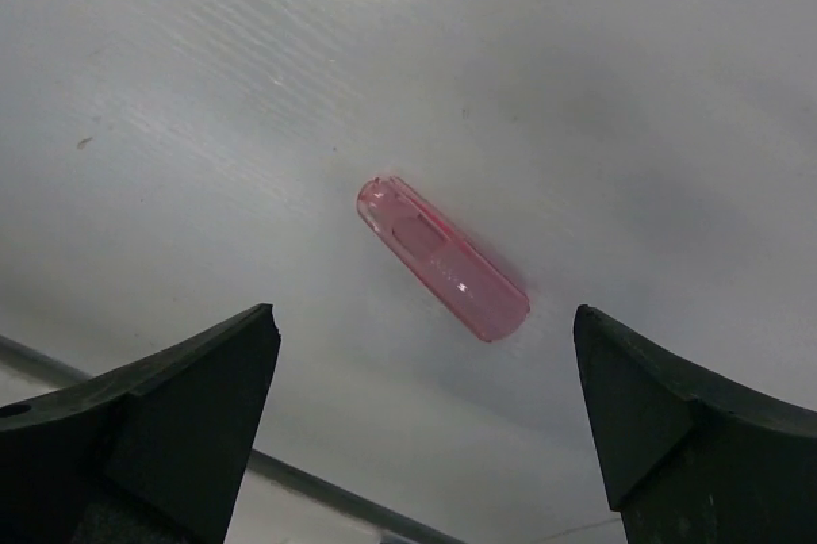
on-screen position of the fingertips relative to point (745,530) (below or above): Above.
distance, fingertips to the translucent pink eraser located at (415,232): 7 cm.
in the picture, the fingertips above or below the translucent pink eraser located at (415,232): Below.
